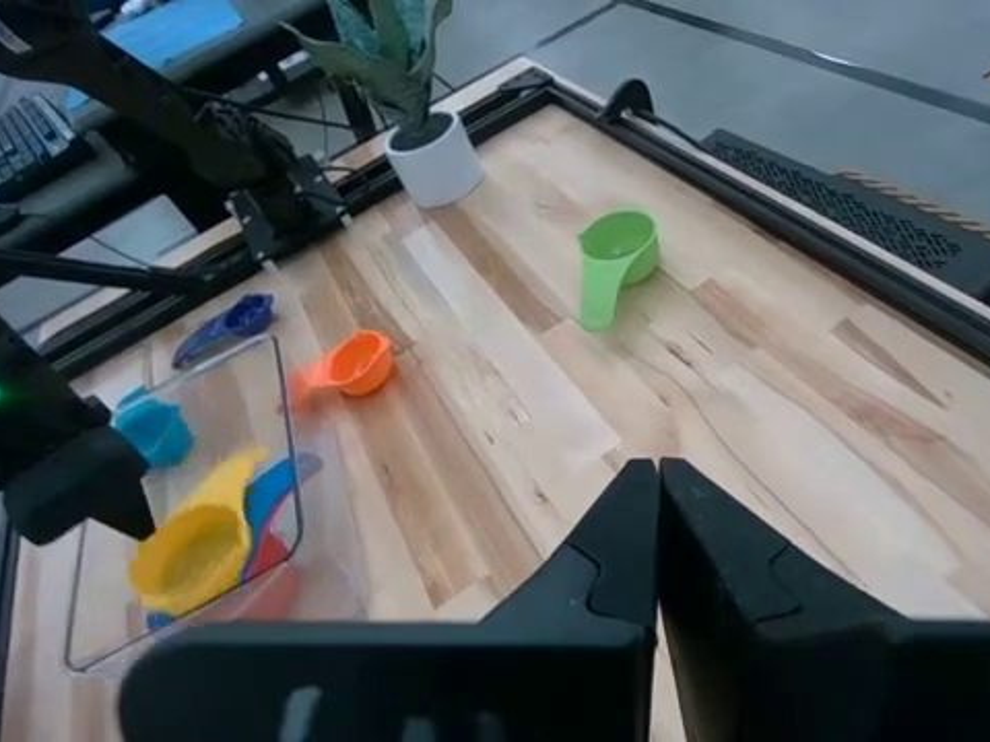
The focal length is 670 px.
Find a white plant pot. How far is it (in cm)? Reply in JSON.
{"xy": [440, 167], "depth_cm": 78.2}
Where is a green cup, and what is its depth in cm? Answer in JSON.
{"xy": [617, 240], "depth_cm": 62.7}
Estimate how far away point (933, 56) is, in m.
2.519
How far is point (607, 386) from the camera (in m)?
0.551
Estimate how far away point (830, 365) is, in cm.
50.3
